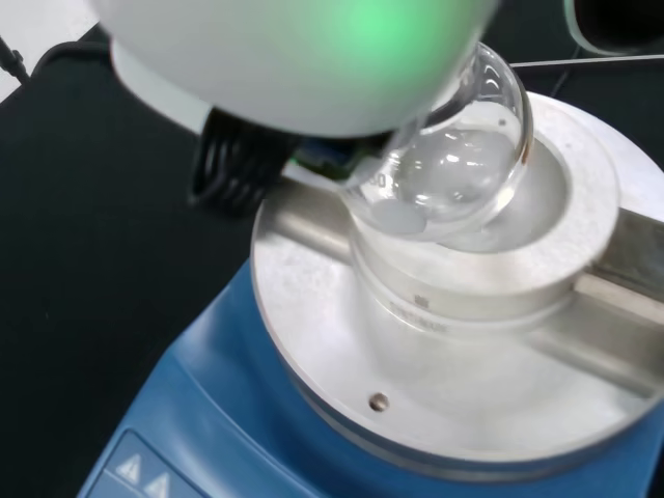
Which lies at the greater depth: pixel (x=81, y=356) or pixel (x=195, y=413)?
It would be pixel (x=81, y=356).
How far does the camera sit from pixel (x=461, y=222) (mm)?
The camera is 158 mm from pixel (x=461, y=222).
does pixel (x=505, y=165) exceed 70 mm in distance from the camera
yes
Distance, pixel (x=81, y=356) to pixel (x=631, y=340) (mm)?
About 232 mm.
